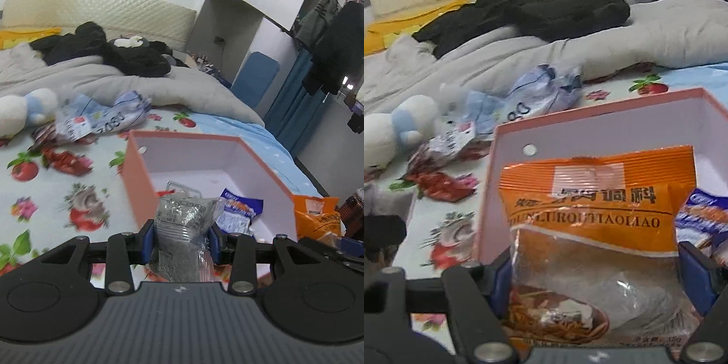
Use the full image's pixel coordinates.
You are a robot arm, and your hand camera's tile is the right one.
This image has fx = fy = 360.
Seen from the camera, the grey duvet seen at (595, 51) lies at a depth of 78.1 cm.
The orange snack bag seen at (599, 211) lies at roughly 13.8 cm from the camera.
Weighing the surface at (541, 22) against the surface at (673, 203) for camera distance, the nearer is the surface at (673, 203).
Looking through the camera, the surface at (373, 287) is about 8.3 cm away.
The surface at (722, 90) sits 67.3 cm from the camera.
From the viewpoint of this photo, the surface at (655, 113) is 48.8 cm away.
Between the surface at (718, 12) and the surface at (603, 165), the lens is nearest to the surface at (603, 165).
